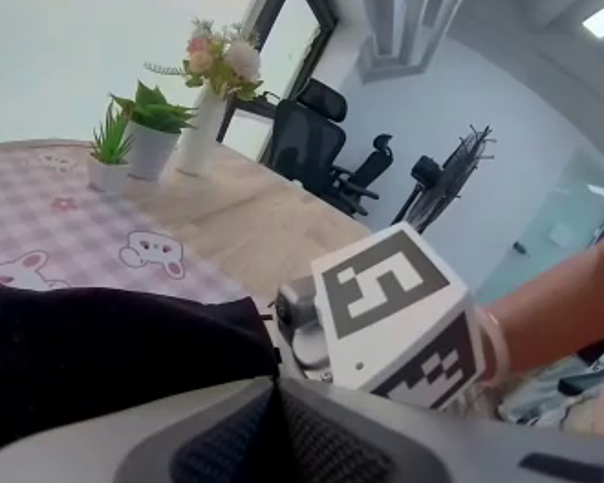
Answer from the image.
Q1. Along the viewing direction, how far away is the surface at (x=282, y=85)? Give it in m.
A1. In this image, the depth of the surface at (x=282, y=85) is roughly 1.91 metres.

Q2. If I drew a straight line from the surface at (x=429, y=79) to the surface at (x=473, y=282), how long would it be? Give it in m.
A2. distance from the surface at (x=429, y=79) to the surface at (x=473, y=282) is roughly 2.35 metres

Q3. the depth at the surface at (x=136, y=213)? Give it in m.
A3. Measured from the camera, the surface at (x=136, y=213) is 0.36 metres away.

